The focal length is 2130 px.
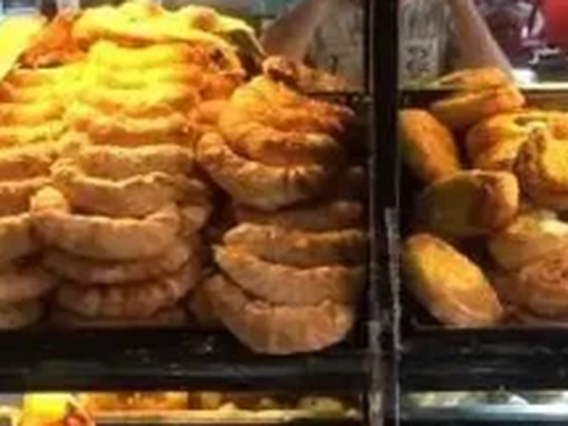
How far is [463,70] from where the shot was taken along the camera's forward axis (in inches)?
120

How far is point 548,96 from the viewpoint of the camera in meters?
3.04

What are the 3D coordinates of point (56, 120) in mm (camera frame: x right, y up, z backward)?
(-284, 116, -2699)

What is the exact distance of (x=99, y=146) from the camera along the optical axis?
8.52ft

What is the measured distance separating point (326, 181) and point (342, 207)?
4 centimetres

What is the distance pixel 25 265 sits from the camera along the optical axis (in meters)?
2.54

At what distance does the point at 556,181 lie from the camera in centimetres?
267

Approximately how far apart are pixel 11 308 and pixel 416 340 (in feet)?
1.55

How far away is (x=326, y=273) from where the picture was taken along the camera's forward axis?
248cm

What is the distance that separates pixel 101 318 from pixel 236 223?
20 centimetres

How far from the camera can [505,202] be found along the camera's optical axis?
2.60 metres

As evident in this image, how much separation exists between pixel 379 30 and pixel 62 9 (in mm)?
804

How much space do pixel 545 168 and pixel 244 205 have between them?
1.30 feet

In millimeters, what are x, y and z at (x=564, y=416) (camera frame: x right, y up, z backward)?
(422, -307, -3192)

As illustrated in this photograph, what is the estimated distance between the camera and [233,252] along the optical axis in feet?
8.13

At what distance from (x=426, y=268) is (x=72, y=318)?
1.37 ft

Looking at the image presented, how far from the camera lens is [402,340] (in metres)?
2.48

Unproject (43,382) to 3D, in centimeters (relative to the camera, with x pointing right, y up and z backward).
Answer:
(-28, -20, -248)
